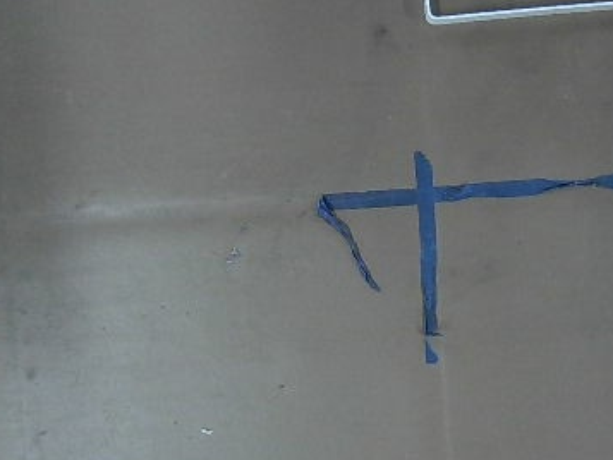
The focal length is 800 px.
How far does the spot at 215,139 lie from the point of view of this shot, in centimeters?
Close to 48.2 cm.
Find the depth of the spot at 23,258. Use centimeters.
That's 49.2 cm.
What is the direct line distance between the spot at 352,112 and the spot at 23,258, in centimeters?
Looks like 21.5 cm.
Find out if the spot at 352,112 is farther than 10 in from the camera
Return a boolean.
True
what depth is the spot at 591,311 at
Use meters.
Depth: 0.471 m.
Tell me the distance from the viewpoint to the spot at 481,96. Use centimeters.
47.0 cm from the camera.
